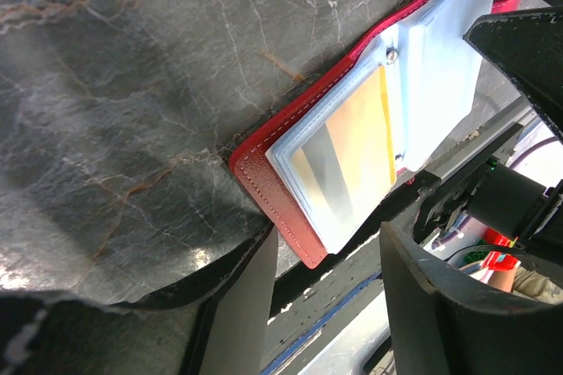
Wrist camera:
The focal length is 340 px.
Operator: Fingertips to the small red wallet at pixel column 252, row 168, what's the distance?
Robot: Close to 48 mm.
